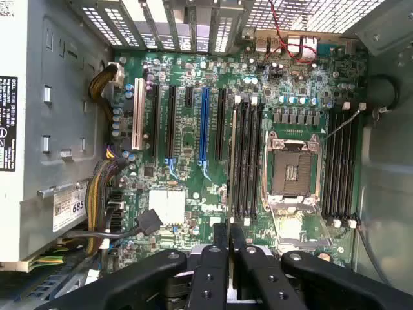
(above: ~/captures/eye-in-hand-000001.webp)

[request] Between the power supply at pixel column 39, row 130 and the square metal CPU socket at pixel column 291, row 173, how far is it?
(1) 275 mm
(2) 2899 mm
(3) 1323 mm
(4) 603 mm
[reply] 1
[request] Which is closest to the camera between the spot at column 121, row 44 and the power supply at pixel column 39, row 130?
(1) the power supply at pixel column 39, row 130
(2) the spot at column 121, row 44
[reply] 1
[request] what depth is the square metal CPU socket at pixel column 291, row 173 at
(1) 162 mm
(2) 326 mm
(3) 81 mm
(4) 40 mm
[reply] 2
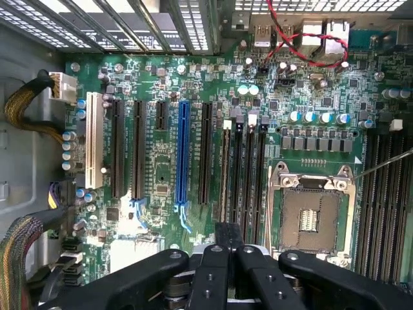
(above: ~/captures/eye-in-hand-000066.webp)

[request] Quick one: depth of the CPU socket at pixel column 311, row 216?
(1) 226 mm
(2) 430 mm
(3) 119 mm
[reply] 1
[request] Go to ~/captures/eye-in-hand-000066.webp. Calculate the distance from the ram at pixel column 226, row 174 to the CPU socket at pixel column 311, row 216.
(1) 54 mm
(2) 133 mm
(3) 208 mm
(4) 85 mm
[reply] 4
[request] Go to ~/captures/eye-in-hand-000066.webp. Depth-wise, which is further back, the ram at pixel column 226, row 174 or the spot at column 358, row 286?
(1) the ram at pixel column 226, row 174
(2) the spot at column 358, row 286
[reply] 1
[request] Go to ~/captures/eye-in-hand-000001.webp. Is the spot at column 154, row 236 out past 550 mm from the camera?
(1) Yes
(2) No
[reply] 2
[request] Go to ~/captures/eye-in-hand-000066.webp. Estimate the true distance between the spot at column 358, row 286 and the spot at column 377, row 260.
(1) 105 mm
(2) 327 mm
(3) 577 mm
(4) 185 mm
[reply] 4
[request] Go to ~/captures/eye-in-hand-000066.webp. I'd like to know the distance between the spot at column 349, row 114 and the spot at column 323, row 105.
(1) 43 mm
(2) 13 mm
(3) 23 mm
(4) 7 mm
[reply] 3
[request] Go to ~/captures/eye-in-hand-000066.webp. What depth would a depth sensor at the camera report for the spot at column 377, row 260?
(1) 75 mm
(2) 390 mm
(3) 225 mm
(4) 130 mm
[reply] 3
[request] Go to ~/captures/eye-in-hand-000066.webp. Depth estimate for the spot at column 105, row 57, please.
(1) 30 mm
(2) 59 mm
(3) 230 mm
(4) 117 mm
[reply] 3
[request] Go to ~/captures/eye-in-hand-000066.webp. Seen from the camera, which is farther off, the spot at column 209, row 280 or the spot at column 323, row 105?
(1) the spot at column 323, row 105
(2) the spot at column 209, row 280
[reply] 1
